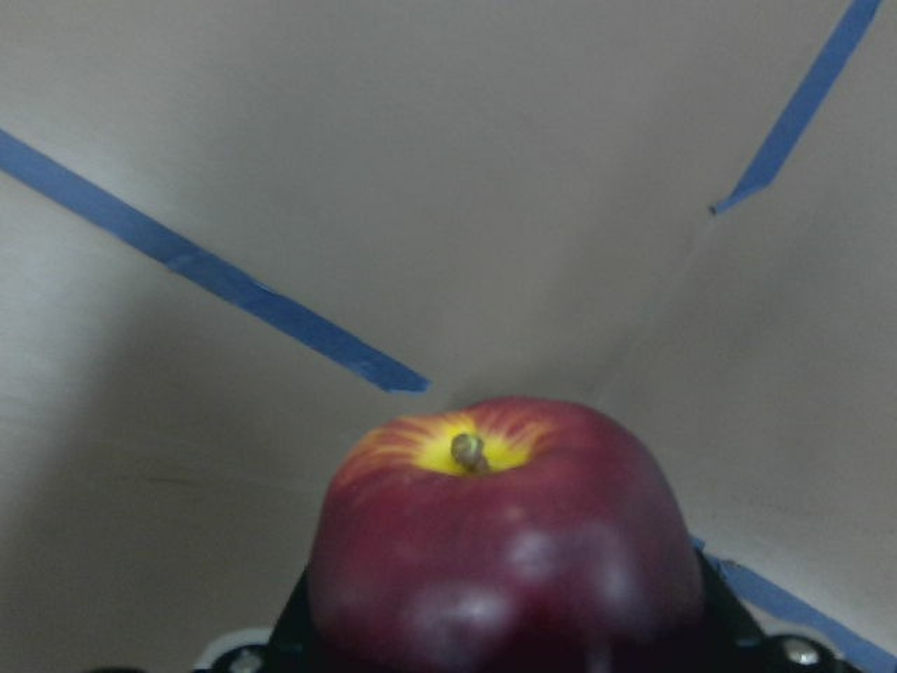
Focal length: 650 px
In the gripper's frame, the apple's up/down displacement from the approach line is 0.8 inches up.
